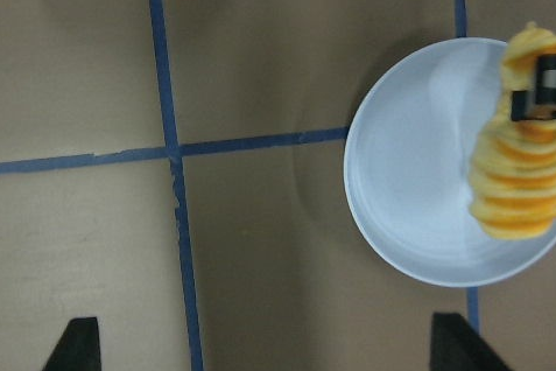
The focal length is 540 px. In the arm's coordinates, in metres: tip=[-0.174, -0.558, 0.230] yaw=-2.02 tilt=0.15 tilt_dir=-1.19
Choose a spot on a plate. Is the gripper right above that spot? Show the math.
Plate: pixel (417, 124)
Spot straight below the gripper: (204, 202)
Gap right in the image ≈ 0.175 m
Gap up in the image ≈ 0.060 m
Image right, in the arm's axes = (cos(yaw), sin(yaw)) = (cos(-2.02), sin(-2.02)) = (-0.434, -0.901)
Image up, in the arm's axes = (-sin(yaw), cos(yaw)) = (0.901, -0.434)
Move = gap right * image right + gap up * image up = 0.175 * (-0.434, -0.901) + 0.060 * (0.901, -0.434) = (-0.022, -0.184) m
Target = tip + move = (-0.174, -0.558) + (-0.022, -0.184) = (-0.196, -0.742) m
Length of the move = sqrt((-0.022)^2 + (-0.184)^2) = 0.185 m
Lined up (within 0.02 m)? 0.185 >= 0.02, so no
